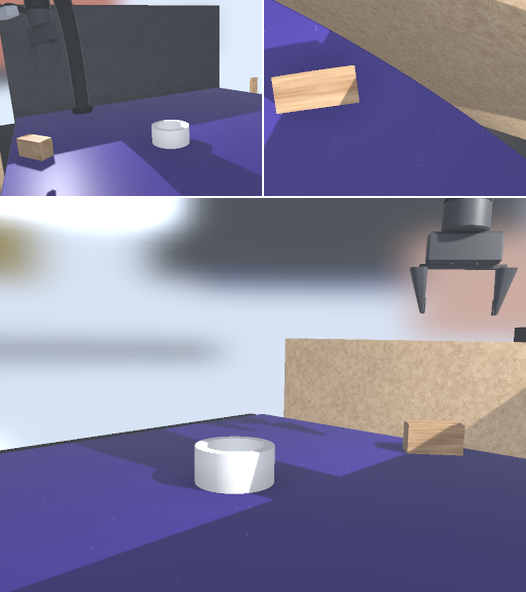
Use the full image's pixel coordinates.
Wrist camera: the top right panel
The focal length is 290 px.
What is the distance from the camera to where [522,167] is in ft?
1.309

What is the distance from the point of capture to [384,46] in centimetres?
74.0

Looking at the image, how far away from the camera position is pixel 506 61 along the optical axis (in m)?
0.376

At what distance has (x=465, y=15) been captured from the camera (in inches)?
12.70
